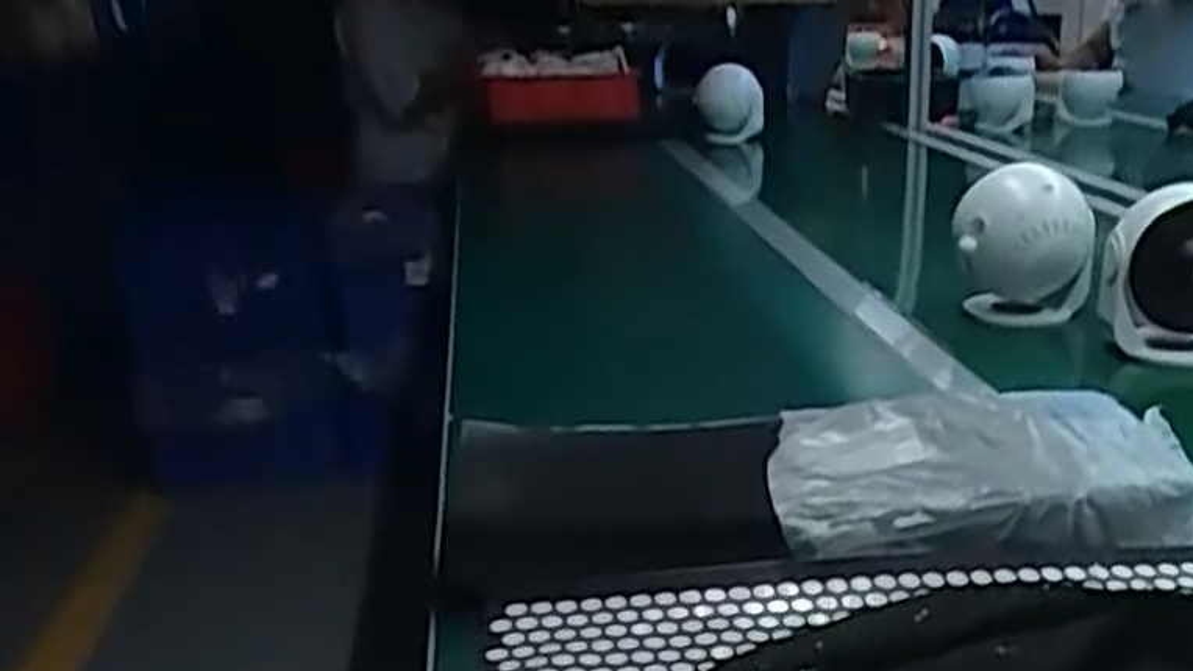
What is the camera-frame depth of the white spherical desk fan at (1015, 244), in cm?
105.0
